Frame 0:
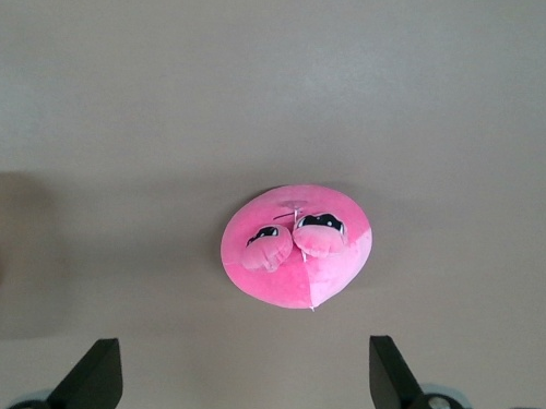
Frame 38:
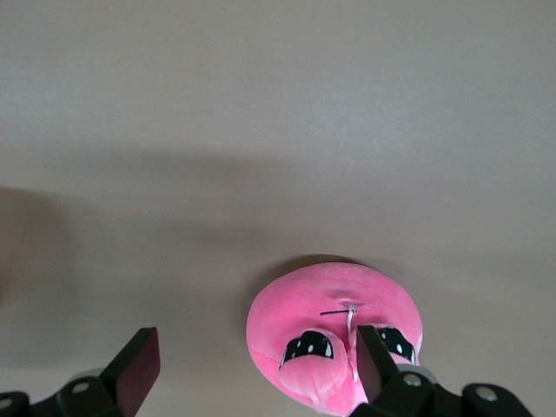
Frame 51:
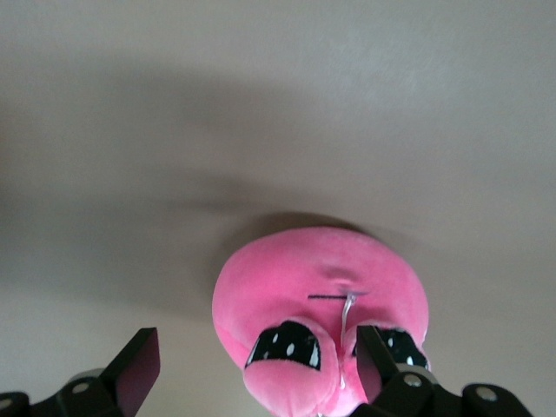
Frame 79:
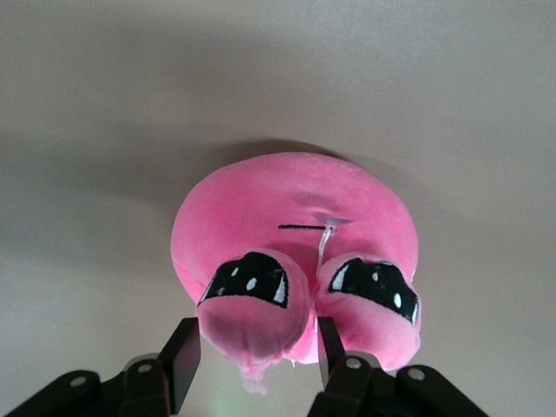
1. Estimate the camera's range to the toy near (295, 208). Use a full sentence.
The photo places the toy near (295, 208) at a depth of 20.4 cm.
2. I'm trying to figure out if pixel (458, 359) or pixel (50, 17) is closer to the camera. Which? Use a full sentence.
Between pixel (458, 359) and pixel (50, 17), the lens is nearest to pixel (50, 17).
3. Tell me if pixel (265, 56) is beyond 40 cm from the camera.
no
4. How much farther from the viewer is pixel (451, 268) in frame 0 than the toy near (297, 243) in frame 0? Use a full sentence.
The range offset of pixel (451, 268) in frame 0 beyond the toy near (297, 243) in frame 0 is 18.3 cm.
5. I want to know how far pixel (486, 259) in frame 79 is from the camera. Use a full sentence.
The distance from the camera to pixel (486, 259) in frame 79 is 35.0 cm.
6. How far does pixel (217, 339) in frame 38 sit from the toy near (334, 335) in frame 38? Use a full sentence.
From the toy near (334, 335) in frame 38 to pixel (217, 339) in frame 38 it is 22.7 cm.
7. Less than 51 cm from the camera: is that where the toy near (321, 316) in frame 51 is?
yes
